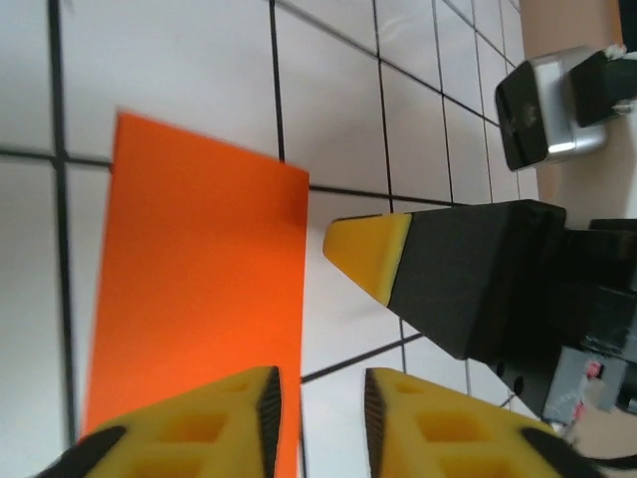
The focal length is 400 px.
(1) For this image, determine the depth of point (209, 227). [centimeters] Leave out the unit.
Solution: 16.9
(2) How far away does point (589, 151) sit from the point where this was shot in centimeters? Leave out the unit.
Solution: 14.7
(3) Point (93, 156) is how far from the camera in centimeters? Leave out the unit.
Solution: 13.7
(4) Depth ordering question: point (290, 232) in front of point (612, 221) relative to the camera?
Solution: no
